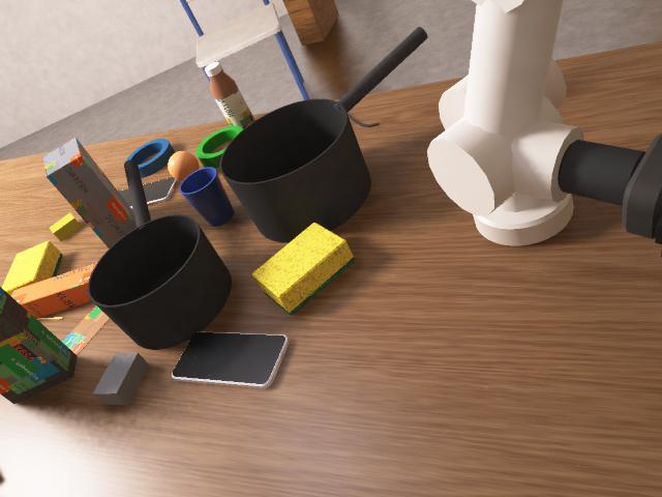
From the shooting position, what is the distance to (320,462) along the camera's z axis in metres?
0.551

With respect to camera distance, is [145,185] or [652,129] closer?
[652,129]

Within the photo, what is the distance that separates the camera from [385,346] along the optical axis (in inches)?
24.52

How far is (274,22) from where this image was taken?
2654 mm

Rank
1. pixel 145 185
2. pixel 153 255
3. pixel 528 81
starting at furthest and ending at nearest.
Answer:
pixel 145 185
pixel 153 255
pixel 528 81

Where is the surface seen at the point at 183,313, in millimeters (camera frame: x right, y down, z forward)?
(-190, 83, 727)

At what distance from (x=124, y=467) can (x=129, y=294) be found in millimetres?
275

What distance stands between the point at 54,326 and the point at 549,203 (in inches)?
29.62

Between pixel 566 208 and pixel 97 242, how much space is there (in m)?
0.803

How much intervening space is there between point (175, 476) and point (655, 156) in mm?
548

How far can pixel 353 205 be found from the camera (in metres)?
0.805

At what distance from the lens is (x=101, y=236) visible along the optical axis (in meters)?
0.962

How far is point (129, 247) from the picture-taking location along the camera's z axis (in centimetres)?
82.6

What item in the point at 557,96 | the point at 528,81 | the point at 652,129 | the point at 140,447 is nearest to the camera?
the point at 528,81

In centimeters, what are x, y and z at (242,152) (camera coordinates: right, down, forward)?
(-13.8, -15.0, 88.1)

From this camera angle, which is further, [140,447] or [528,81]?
[140,447]

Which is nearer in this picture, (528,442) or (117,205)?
(528,442)

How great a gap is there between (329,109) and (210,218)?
0.259 meters

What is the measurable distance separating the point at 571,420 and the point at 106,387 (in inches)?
21.11

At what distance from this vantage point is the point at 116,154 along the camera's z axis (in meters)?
1.303

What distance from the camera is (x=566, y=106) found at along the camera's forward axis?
810 mm

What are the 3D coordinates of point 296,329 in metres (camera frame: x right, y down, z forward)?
(-0.043, 0.100, 0.691)

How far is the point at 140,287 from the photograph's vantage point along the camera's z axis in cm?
85.1
